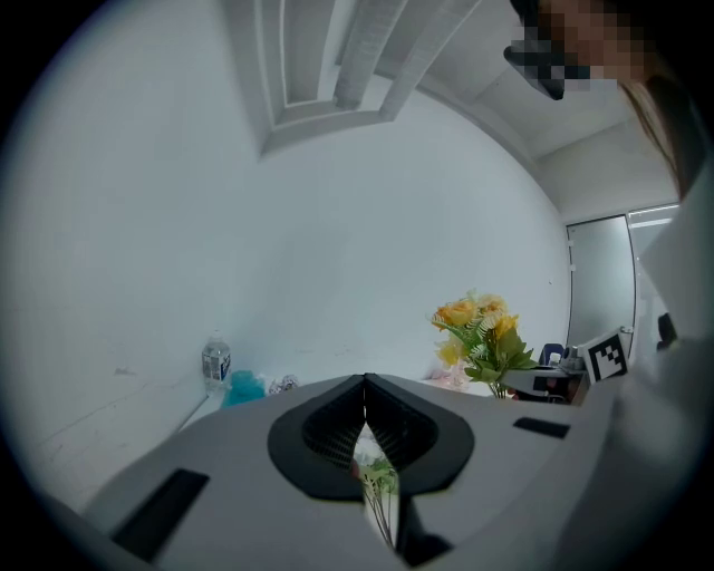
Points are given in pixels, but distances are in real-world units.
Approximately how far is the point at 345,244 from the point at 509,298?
3.399 ft

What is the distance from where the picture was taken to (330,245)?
0.57 meters

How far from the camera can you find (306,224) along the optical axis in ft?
1.81

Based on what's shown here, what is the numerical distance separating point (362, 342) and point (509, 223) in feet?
3.98

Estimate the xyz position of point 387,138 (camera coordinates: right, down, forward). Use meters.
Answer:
(0.131, -0.715, 0.646)

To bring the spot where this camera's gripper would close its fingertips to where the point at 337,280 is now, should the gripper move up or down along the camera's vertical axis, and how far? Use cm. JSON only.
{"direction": "up", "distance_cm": 7.9}

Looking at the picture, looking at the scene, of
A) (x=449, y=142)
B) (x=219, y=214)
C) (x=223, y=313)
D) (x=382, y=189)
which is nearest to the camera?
(x=219, y=214)

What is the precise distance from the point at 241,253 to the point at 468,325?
645mm

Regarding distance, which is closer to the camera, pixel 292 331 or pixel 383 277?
pixel 292 331

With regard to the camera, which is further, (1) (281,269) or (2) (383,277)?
(2) (383,277)

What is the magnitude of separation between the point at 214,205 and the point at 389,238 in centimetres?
57.9

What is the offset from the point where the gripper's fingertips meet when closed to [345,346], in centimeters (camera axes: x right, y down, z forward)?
(-6.2, 15.7, 47.3)

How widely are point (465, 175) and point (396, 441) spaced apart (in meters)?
1.17

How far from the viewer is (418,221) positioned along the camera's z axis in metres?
0.67

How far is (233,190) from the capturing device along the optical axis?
15.88 inches

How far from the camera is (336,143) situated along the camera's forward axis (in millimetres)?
582

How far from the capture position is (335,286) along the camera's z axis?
0.58m

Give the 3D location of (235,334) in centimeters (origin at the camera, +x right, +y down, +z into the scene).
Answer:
(-42.0, 15.6, 48.3)

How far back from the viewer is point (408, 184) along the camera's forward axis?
0.66m

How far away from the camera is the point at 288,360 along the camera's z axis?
0.53 meters

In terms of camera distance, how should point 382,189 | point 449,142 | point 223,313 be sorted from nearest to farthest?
point 223,313 → point 382,189 → point 449,142

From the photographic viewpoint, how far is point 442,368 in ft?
2.27

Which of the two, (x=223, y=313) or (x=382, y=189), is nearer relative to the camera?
(x=223, y=313)

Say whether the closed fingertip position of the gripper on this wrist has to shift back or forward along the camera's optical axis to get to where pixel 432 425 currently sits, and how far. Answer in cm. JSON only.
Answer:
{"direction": "back", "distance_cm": 5.9}

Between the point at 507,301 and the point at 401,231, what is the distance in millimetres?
821

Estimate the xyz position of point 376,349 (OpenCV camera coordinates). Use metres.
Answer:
(0.061, 0.234, 0.613)

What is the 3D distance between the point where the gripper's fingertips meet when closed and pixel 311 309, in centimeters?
47.8
